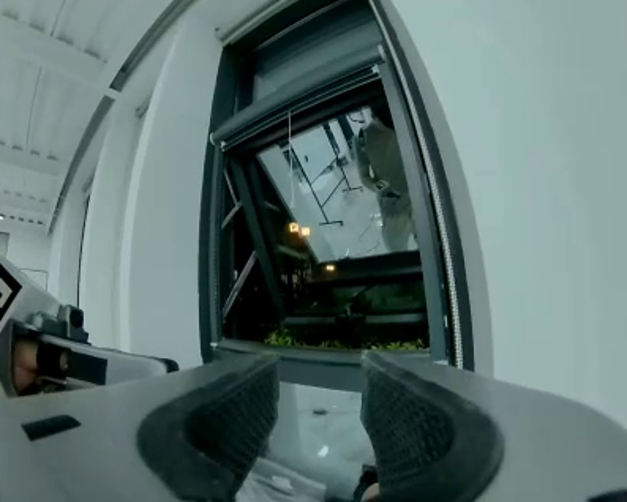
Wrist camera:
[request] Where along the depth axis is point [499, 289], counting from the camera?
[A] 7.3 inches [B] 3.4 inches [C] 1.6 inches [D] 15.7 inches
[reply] [A] 7.3 inches
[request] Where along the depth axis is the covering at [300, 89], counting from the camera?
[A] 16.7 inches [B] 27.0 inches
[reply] [B] 27.0 inches
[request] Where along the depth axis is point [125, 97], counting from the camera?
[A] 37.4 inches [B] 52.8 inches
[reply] [B] 52.8 inches
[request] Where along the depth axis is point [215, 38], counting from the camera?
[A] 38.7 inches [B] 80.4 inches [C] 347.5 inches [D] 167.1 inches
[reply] [A] 38.7 inches
